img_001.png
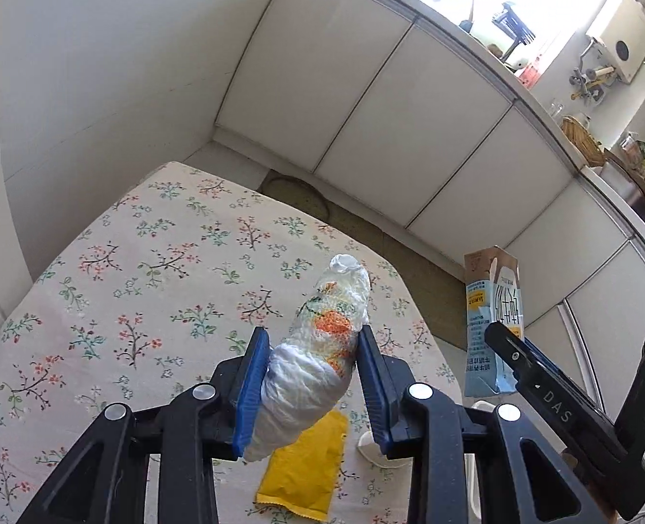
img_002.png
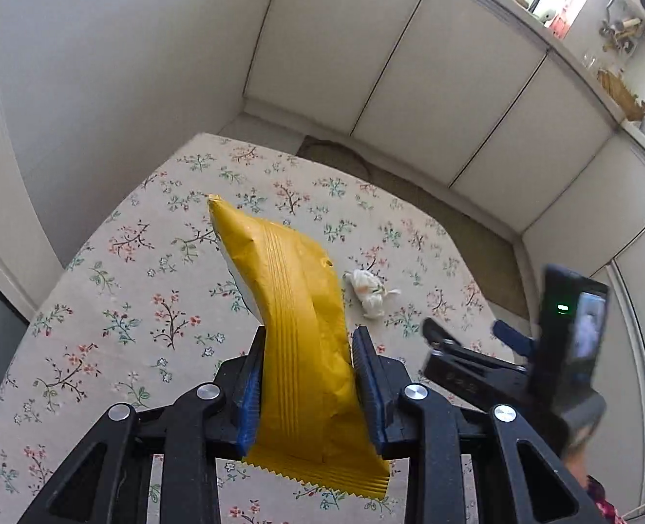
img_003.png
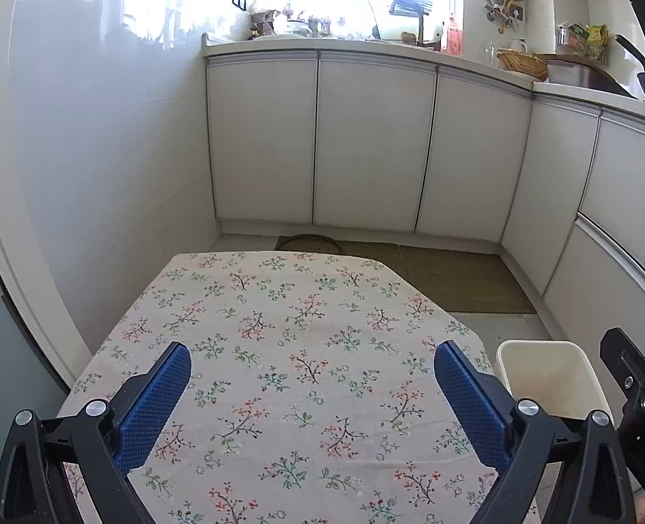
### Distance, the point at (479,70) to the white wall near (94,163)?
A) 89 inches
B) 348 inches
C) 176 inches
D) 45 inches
D

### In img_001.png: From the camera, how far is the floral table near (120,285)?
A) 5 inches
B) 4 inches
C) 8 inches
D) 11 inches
D

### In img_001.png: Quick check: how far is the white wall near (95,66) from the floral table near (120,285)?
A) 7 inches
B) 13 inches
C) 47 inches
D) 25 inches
B

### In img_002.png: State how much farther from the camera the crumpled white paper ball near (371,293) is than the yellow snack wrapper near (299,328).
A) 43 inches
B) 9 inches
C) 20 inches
B

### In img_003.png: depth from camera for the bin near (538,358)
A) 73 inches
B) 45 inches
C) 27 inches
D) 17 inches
D

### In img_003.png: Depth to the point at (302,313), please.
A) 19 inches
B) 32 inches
A

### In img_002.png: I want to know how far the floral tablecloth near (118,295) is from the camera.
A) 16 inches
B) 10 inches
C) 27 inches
B

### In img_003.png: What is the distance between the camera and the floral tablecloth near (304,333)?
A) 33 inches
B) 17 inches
B

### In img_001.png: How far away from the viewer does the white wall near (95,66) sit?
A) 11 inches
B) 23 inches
A

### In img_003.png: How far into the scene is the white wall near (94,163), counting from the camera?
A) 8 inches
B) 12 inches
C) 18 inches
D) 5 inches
C

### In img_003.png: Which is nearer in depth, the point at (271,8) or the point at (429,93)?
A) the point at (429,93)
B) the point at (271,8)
A

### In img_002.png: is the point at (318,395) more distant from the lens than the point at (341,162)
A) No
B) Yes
A

